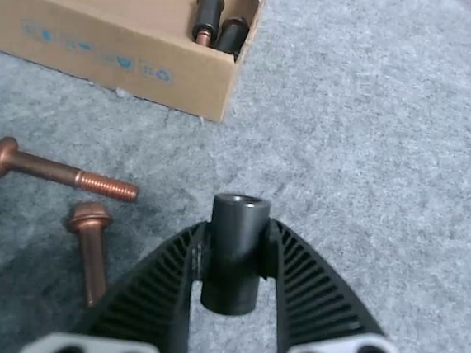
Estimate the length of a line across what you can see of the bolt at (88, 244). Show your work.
Physical size ≈ 3.9 cm
Opposite edges: (85, 289), (91, 202)
Size in pixels = √((91 - 85)² + (289 - 202)²) = 87 px
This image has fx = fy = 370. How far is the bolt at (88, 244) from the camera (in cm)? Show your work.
Distance = focal length × physical size / size in pixels = 370 × 3.9 / 87 = 16.6 cm
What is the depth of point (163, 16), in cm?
27.7
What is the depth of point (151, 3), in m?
0.281
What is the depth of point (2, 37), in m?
0.213
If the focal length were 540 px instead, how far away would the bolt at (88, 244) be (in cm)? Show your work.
Distance = focal length × physical size / size in pixels = 540 × 3.9 / 87 = 24.2 cm
